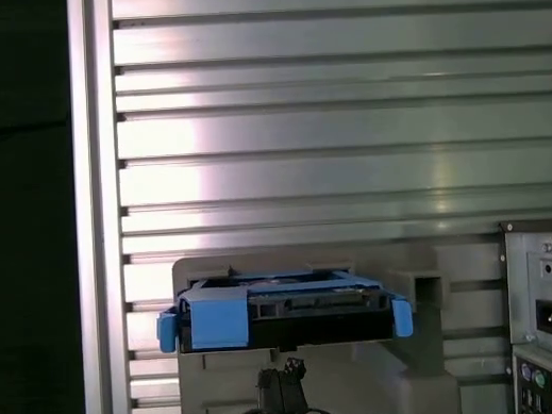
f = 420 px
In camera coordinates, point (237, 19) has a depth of 0.356 m.
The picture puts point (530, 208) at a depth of 0.366 m.
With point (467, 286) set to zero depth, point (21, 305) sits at 0.703 m.
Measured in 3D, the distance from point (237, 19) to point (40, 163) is 0.932 m.
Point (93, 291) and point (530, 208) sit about 0.372 m from each other.
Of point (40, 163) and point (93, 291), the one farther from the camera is point (40, 163).
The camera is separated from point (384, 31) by 0.365 m.
